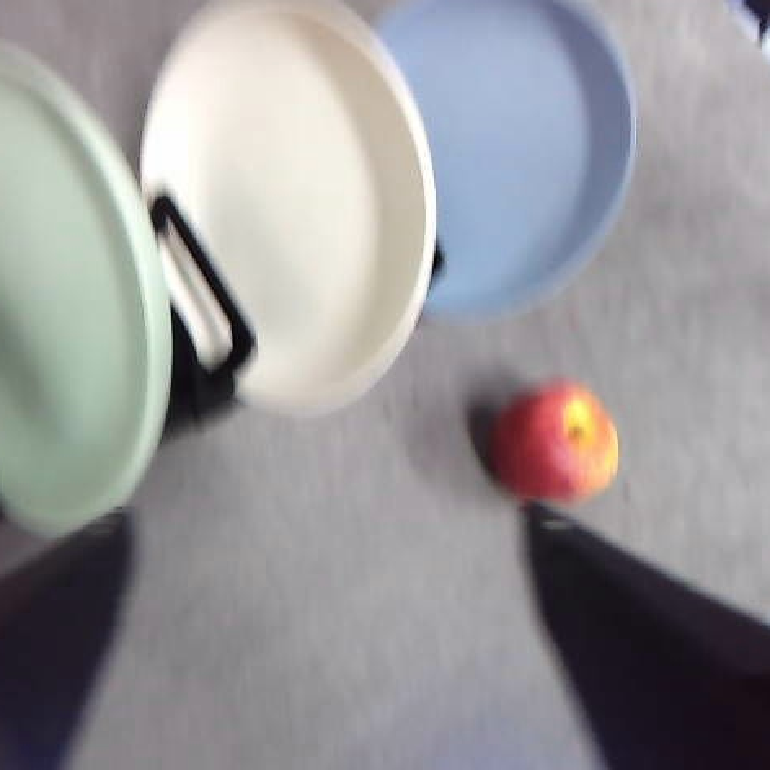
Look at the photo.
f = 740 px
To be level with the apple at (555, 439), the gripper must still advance 285 millimeters.
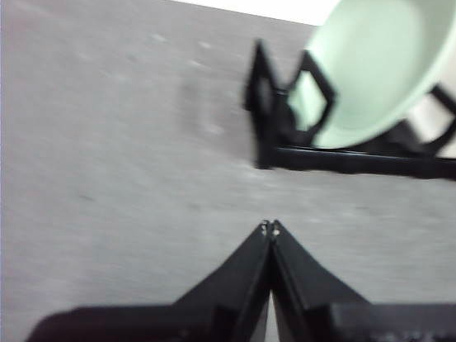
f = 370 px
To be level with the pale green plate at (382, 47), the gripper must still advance 266 millimeters.
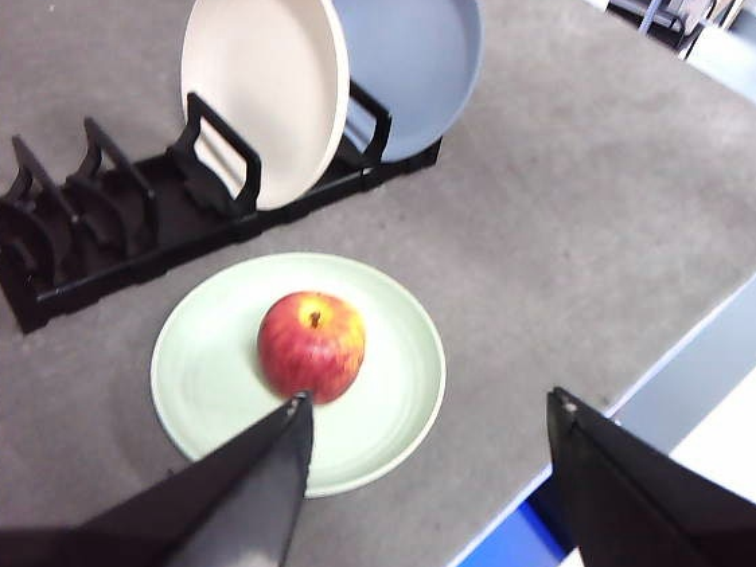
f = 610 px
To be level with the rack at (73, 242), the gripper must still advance 301 millimeters.
